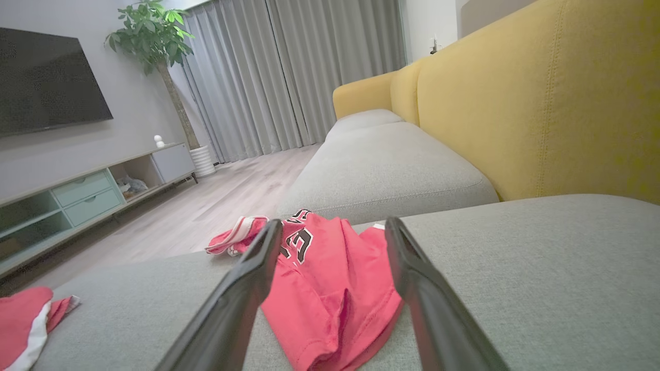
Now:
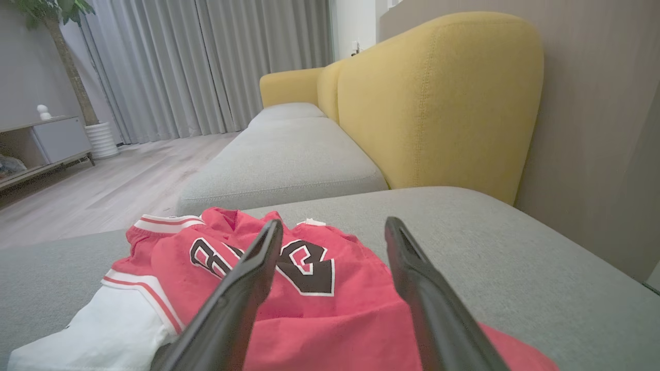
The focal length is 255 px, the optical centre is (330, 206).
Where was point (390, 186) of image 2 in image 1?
[501, 196]
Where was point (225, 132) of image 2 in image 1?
[301, 146]
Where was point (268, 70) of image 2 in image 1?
[340, 82]
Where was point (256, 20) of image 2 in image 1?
[327, 36]
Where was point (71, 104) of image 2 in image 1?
[179, 132]
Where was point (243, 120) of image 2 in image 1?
[318, 133]
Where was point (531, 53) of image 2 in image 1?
out of view
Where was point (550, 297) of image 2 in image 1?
out of view
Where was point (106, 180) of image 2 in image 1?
[207, 195]
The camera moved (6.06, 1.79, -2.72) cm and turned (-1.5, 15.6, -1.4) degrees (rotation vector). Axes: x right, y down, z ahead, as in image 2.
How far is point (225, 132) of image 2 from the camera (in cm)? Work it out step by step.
Same point in image 1: (301, 146)
Lens distortion: small
With the camera's turn undone = (301, 146) rotated by (1.5, -15.6, 1.4) degrees = (228, 133)
Shift in x = 228 - 225 = 3 px, too small to triangulate
Estimated depth ≈ 340.2 cm
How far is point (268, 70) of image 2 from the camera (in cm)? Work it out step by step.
Same point in image 1: (340, 82)
Lens distortion: small
With the camera's turn undone = (340, 82) rotated by (1.5, -15.6, 1.4) degrees = (272, 70)
Shift in x = 272 - 268 = 4 px, too small to triangulate
Estimated depth ≈ 317.6 cm
